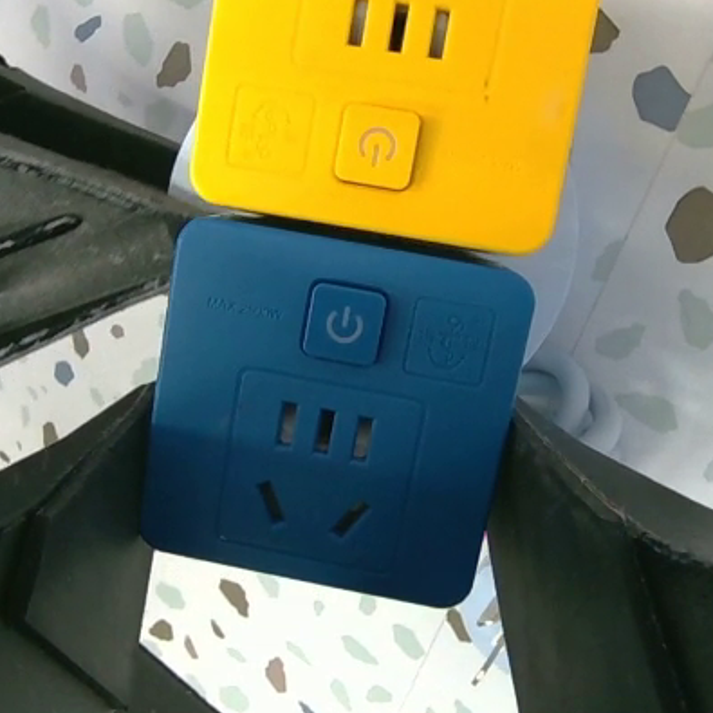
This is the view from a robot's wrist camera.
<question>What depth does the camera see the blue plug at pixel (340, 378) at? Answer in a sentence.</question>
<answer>The blue plug at pixel (340, 378) has a depth from the camera of 11.3 centimetres.</answer>
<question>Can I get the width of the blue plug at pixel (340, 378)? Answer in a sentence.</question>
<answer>From the image, the width of the blue plug at pixel (340, 378) is estimated at 5.7 centimetres.</answer>
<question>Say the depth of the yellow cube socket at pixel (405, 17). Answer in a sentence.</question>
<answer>The yellow cube socket at pixel (405, 17) sits 10.3 centimetres from the camera.</answer>
